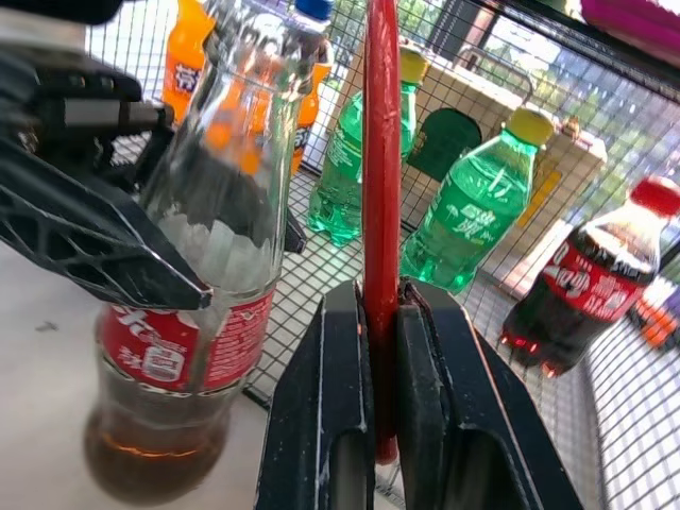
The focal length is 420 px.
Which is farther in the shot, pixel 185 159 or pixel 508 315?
pixel 508 315

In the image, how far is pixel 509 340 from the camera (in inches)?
13.35

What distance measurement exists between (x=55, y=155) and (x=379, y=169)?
11.3 centimetres

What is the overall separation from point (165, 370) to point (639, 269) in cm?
29.5

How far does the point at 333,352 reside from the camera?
2.66 inches

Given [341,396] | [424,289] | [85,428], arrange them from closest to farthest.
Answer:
1. [341,396]
2. [424,289]
3. [85,428]

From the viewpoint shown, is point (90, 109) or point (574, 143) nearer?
point (90, 109)

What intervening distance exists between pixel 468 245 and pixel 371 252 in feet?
0.832

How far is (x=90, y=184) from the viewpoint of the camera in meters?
0.113

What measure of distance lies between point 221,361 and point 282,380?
0.282 feet

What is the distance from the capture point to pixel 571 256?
0.958ft

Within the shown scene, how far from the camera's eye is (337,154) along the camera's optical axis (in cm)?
32.5

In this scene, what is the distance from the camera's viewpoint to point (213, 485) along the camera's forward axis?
0.184 meters

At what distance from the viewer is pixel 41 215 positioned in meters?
0.106

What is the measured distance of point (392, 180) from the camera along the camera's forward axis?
2.91 inches

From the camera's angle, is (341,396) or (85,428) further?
(85,428)

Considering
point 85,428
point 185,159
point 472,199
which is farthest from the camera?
point 472,199

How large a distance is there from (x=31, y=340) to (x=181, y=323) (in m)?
0.134

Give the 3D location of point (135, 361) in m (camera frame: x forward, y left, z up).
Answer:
(0.138, 0.067, -0.036)

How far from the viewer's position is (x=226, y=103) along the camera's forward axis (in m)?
0.118

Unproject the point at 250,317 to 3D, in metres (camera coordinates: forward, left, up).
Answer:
(0.142, 0.029, -0.021)

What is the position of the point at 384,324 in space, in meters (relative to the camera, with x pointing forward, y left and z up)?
(0.077, -0.009, -0.013)

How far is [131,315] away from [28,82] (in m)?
0.073
